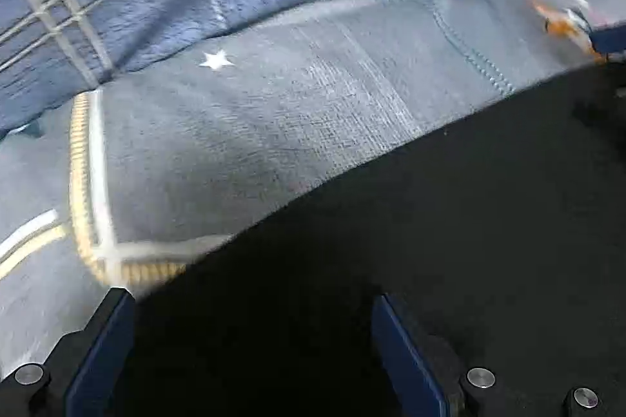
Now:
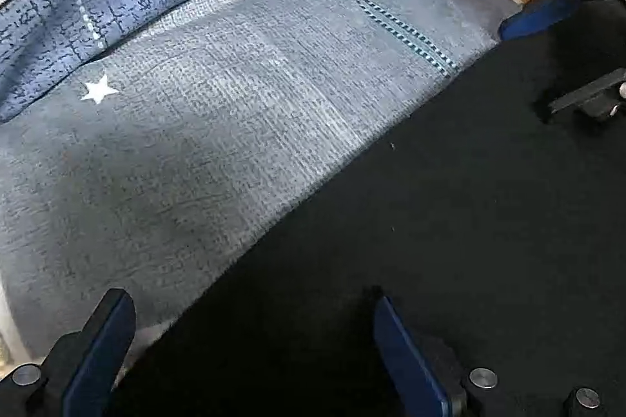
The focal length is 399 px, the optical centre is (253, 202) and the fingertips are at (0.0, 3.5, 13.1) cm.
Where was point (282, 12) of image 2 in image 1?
[374, 26]
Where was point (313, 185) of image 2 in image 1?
[375, 156]
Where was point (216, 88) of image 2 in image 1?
[312, 74]
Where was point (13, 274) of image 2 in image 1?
[116, 181]
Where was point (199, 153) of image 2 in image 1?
[290, 118]
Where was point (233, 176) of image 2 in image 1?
[314, 139]
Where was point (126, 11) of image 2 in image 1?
[246, 3]
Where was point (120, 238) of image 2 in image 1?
[214, 168]
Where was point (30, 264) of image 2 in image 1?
[133, 176]
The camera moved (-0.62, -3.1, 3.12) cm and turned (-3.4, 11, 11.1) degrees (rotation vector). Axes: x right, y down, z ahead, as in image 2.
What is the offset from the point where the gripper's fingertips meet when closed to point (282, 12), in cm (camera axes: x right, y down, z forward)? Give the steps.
Same point in image 1: (374, 26)
Lens distortion: too large to triangulate
Depth by eye ≈ 18.0 cm
Right of the camera ≈ 1.5 cm
Down from the camera ≈ -9.3 cm
Offset = (right, down, depth) − fingertips = (1.5, -9.3, 18.0) − (0.0, 3.5, 13.1) = (1.5, -12.8, 4.9) cm
Between the fingers? no
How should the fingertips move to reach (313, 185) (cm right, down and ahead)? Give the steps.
Same point in image 1: (375, 156)
Lens distortion: small
With the camera's turn undone = (375, 156) rotated by (3.4, -11, -11.1) degrees = (283, 119)
Parallax in y = 119 − 185 = -66 px
Pixels from centre = 119 − 202 = -83 px
Depth = (focal length × move down − pixels from centre × move ahead) ÷ parallax = (399 × (-3.1) − (-83) × 3.12) ÷ (-66) = (-1236.9 − (-258.96)) ÷ (-66) = -977.94 ÷ (-66) = 14.8 cm
Right of the camera = (x − centre x) × depth ÷ focal length = (313 − 253) × 14.8 ÷ 399 = 2.2 cm
Down from the camera = (y − centre y) × depth ÷ focal length = (185 − 202) × 14.8 ÷ 399 = -0.6 cm
Offset = (right, down, depth) − fingertips = (2.2, -0.6, 14.8) − (0.0, 3.5, 13.1) = (2.2, -4.1, 1.7) cm
Between the fingers? no
